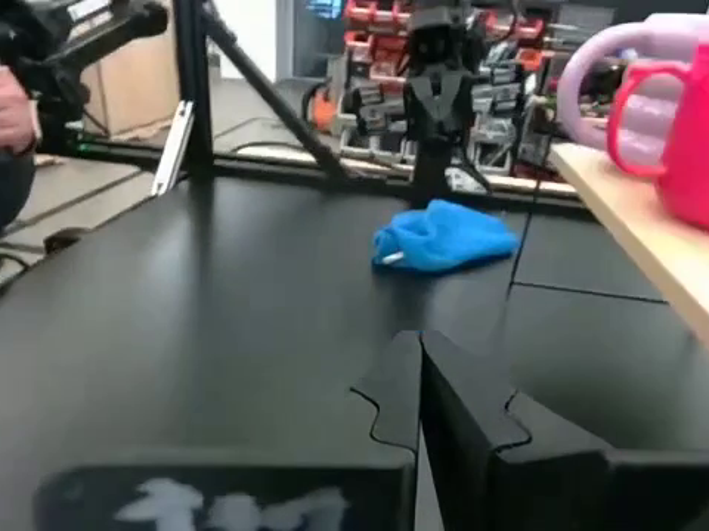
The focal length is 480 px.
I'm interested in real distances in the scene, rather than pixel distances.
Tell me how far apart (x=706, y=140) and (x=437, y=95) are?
0.29 metres

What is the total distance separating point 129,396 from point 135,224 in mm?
295

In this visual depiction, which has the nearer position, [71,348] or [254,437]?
[254,437]

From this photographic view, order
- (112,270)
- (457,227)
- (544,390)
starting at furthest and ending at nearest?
1. (457,227)
2. (112,270)
3. (544,390)

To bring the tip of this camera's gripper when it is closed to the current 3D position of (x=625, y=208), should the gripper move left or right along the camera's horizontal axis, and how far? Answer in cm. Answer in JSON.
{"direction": "right", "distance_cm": 14.7}

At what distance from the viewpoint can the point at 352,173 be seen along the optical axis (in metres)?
0.73

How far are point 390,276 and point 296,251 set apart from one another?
11.1 centimetres

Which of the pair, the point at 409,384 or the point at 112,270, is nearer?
the point at 409,384

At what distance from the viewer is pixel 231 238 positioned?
0.55 m

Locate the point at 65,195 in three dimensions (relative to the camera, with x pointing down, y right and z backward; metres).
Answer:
(-0.395, -1.628, -2.728)

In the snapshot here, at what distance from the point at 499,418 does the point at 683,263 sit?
0.20m

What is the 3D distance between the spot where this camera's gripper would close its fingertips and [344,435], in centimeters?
5.1

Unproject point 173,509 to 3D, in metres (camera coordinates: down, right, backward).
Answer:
(0.018, -0.013, -0.035)

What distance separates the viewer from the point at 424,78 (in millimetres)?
497

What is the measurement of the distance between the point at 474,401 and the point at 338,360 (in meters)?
0.30

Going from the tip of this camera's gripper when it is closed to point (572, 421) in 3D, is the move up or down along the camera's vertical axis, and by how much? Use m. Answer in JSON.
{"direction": "down", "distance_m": 0.089}

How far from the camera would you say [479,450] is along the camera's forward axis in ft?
0.20

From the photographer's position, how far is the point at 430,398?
83 mm

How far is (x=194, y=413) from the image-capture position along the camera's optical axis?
310mm

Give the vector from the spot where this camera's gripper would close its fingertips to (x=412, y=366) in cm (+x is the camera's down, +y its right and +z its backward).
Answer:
(-0.2, -0.4, 2.6)

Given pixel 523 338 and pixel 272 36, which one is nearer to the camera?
pixel 523 338

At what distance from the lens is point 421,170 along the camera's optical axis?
0.70m

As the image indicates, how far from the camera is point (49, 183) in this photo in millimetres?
2889

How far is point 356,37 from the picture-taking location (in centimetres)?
228.4

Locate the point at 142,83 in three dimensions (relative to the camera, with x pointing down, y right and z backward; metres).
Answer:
(-1.307, -1.517, -3.455)

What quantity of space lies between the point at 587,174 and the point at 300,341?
25.0 cm

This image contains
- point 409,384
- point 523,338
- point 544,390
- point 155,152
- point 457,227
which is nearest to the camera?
point 409,384
